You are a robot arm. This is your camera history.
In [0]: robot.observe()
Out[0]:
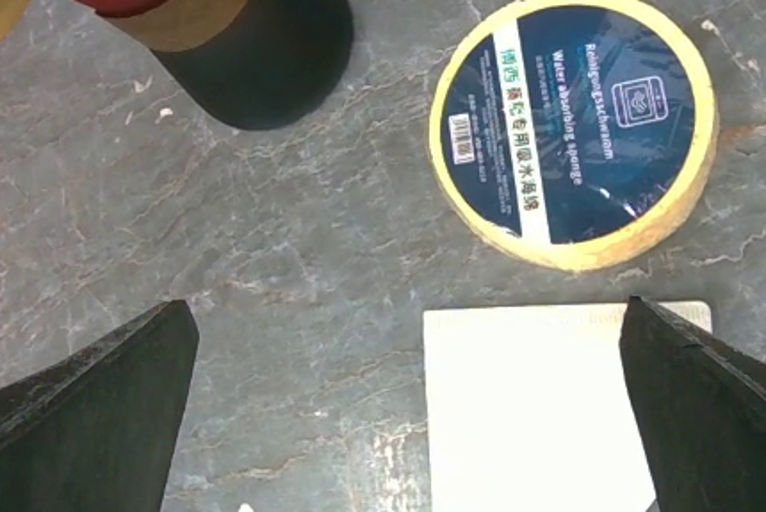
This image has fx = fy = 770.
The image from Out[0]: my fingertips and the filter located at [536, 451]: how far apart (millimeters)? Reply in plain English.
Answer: About 174 mm from the filter located at [536, 451].
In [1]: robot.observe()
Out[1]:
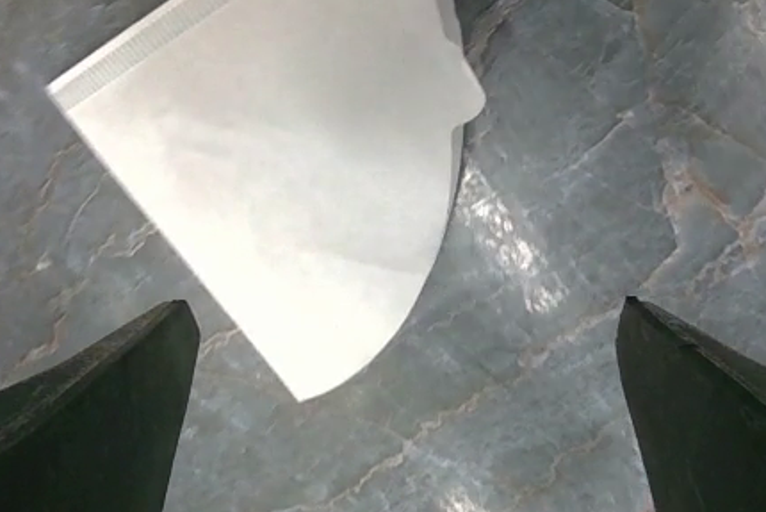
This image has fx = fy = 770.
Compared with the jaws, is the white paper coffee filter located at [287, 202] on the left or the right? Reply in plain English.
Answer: Hmm, left.
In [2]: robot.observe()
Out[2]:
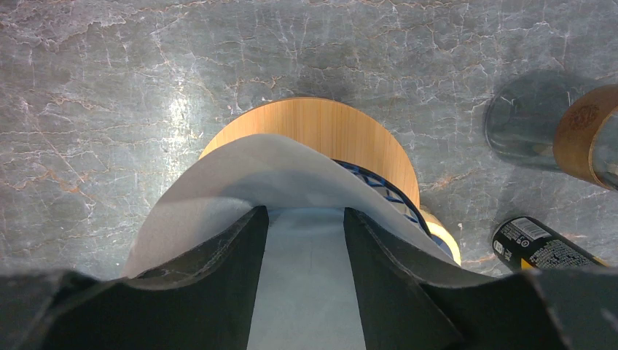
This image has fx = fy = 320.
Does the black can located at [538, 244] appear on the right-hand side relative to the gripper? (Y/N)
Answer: Y
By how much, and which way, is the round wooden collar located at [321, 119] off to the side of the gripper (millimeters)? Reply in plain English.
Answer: About 9 mm to the right, I think.
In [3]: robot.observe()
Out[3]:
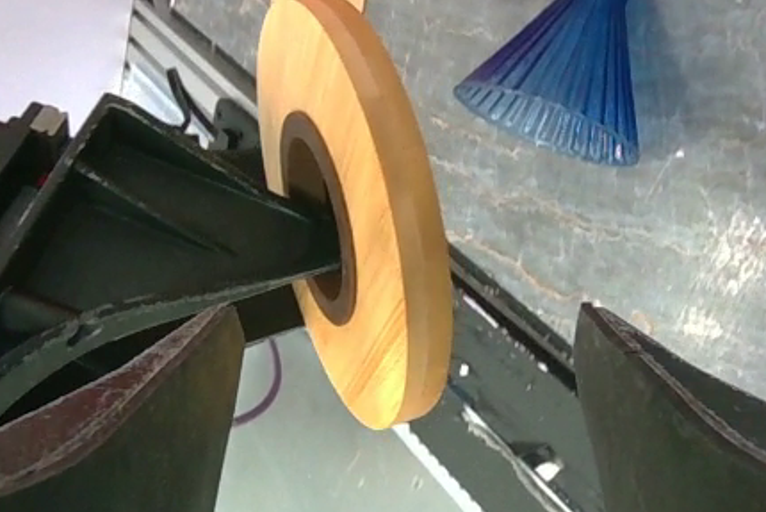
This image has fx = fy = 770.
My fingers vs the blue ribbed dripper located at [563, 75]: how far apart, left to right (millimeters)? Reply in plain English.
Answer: Something like 70 mm to the right.
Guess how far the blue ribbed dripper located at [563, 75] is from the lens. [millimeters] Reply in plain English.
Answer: About 344 mm from the camera.
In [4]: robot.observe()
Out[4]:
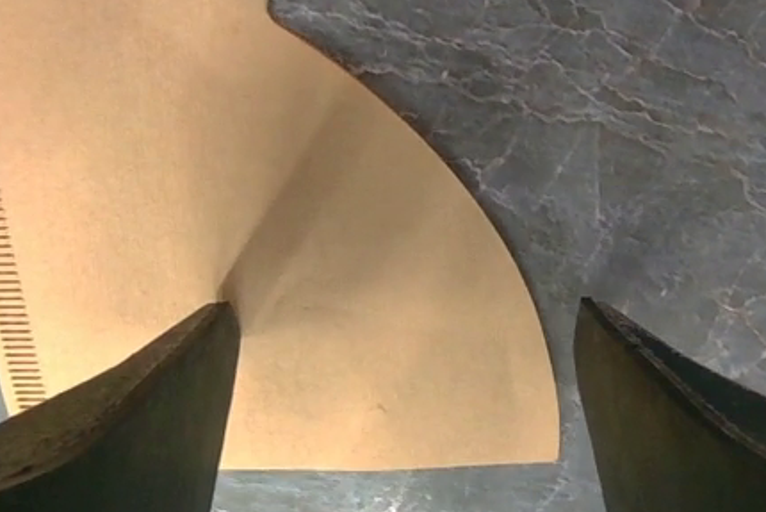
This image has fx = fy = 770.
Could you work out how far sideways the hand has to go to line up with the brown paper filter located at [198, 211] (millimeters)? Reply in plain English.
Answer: It comes to 38 mm to the left.
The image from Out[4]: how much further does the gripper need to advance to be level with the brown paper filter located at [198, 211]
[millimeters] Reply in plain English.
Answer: 11 mm along the approach axis.
